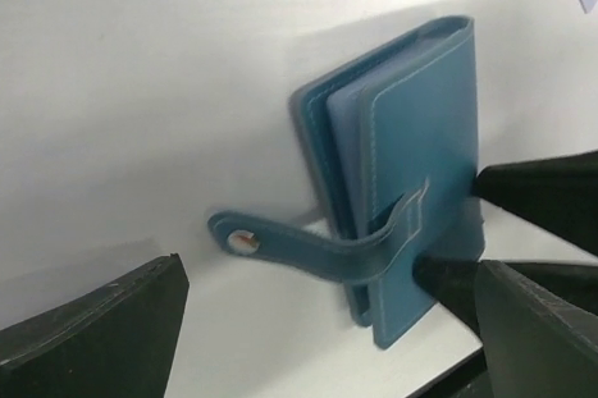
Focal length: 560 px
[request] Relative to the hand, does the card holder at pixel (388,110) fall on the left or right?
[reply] Right
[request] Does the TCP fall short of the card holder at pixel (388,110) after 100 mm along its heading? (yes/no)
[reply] No
